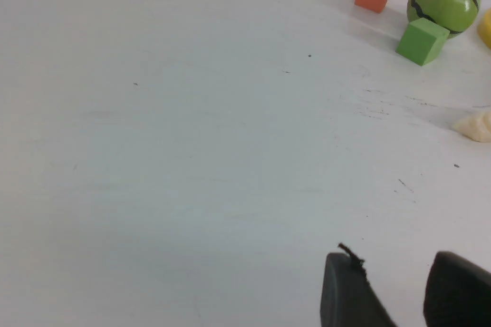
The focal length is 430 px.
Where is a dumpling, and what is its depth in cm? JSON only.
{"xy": [482, 126], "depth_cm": 37.8}
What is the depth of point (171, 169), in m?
0.292
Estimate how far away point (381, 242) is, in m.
0.277
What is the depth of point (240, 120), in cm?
34.5
